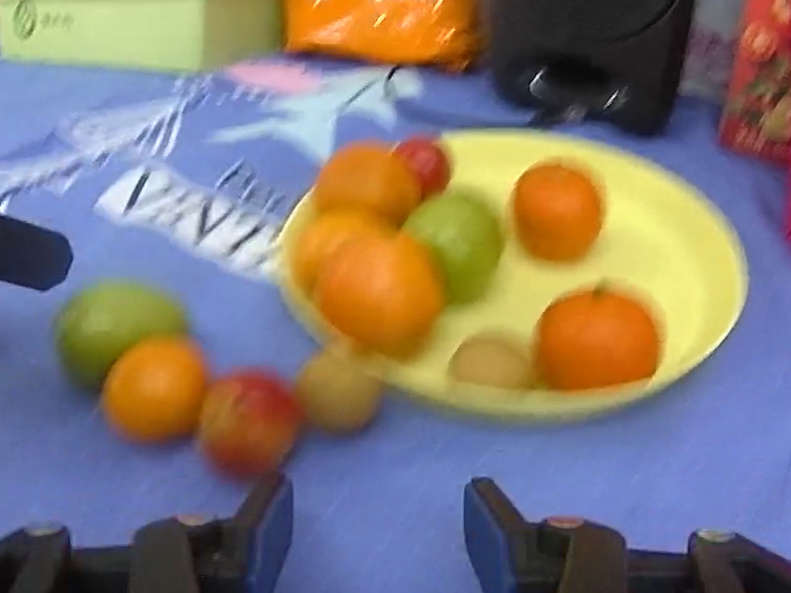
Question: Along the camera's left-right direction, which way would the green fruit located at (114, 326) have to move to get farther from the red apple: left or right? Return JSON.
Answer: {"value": "left"}

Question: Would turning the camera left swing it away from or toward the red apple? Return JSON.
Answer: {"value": "toward"}

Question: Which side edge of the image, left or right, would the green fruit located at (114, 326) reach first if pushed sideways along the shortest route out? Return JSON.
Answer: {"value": "left"}

